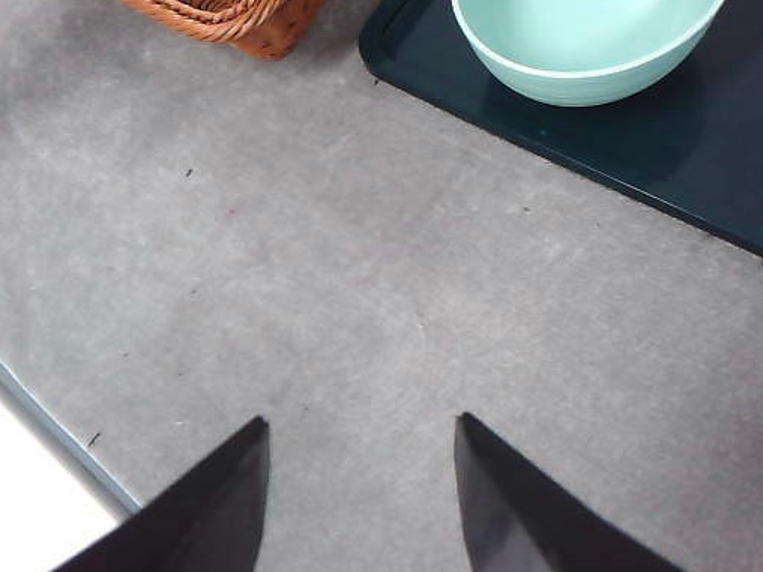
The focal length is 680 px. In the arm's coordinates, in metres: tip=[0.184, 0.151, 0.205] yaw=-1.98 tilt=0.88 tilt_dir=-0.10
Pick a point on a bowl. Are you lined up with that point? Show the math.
Bowl: pixel (592, 2)
Where the gripper would land if lowered straight down: (509, 533)
Gap right in the picture ≈ 0.067 m
Gap up in the picture ≈ 0.252 m
Picture right, in the arm's axes = (cos(yaw), sin(yaw)) = (cos(-1.98), sin(-1.98)) = (-0.398, -0.917)
Picture up, in the arm's axes = (-sin(yaw), cos(yaw)) = (0.917, -0.398)
Move = gap right * picture right + gap up * picture up = 0.067 * (-0.398, -0.917) + 0.252 * (0.917, -0.398) = (0.204, -0.162) m
Goal = tip + move = (0.184, 0.151) + (0.204, -0.162) = (0.388, -0.011) m
Length of the move = sqrt(0.204^2 + (-0.162)^2) = 0.260 m
Lined up (within 0.02 m)? 0.260 >= 0.02, so no
